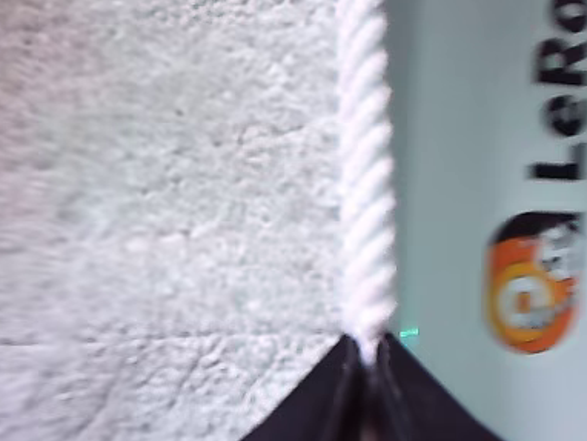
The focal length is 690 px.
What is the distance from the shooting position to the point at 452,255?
228 millimetres

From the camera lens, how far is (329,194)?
185 millimetres

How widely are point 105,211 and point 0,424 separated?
0.199 feet

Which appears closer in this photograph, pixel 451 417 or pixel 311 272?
pixel 451 417

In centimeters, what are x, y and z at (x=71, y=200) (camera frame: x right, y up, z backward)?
(-6.0, 0.5, -19.3)

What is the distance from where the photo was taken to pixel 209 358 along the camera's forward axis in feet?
0.607

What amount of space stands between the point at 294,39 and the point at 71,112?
6.4 cm

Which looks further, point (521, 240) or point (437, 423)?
point (521, 240)

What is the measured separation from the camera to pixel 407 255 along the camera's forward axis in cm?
22.5

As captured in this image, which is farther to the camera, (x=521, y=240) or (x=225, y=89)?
(x=521, y=240)

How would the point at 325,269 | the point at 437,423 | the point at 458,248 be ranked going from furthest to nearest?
the point at 458,248
the point at 325,269
the point at 437,423

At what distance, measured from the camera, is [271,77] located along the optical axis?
0.190m

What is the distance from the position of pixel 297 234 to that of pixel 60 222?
0.064 meters

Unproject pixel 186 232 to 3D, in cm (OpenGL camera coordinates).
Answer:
(-2.8, -0.3, -18.9)

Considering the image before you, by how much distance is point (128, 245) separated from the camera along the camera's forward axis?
19.1cm

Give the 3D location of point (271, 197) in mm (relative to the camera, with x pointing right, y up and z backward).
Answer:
(-6, 6, -187)

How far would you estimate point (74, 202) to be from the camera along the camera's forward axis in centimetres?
19.3

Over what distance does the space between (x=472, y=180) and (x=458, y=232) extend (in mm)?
18

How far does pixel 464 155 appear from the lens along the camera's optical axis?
0.747 feet

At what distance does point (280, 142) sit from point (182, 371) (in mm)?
66

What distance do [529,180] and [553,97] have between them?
0.030 metres

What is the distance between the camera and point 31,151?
19.3cm

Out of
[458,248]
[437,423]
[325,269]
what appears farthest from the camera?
[458,248]
